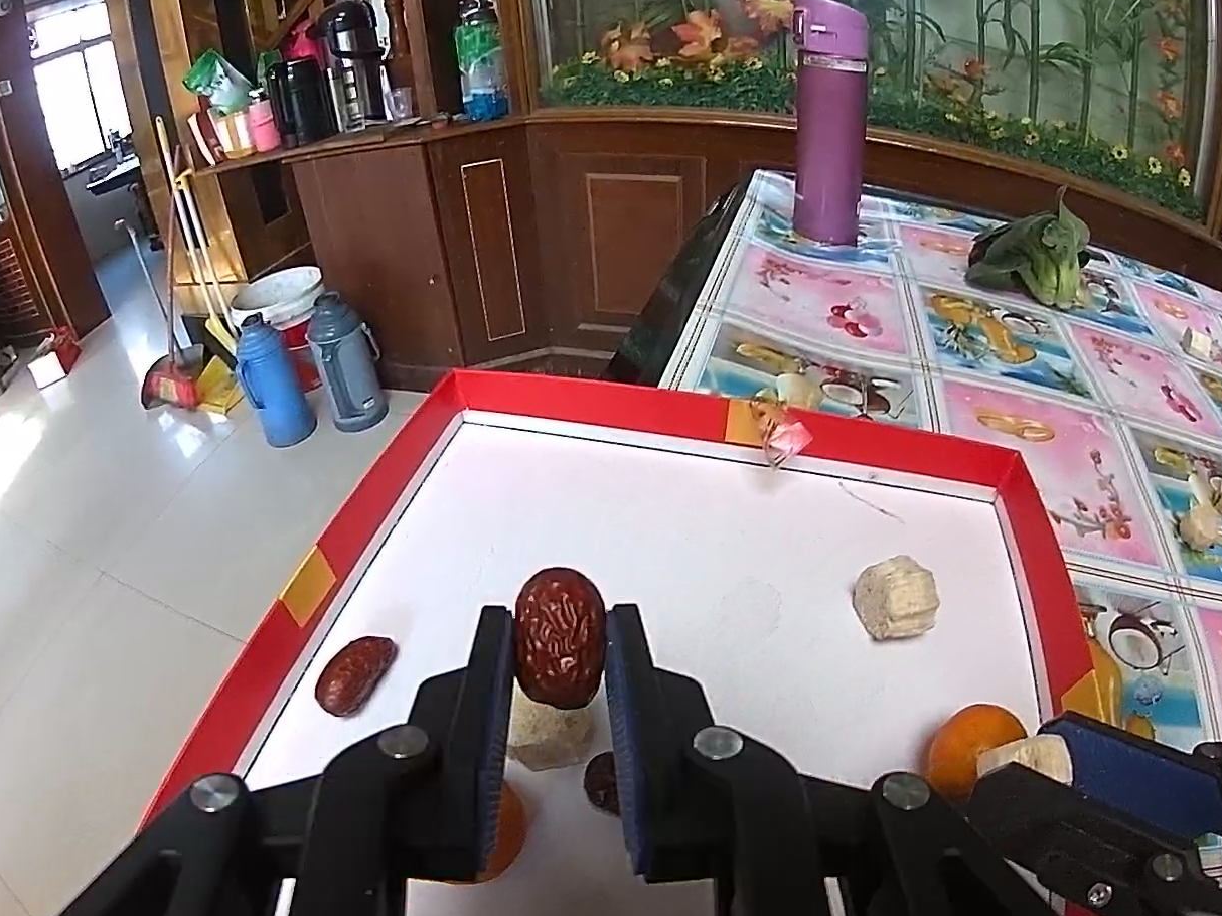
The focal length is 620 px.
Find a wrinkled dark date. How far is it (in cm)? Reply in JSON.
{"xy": [558, 604], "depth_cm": 11.5}
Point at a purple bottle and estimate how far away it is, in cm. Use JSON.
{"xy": [831, 31], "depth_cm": 36.5}
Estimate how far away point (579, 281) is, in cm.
151.4
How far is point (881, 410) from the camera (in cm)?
30.1
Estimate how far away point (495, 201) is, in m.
1.375
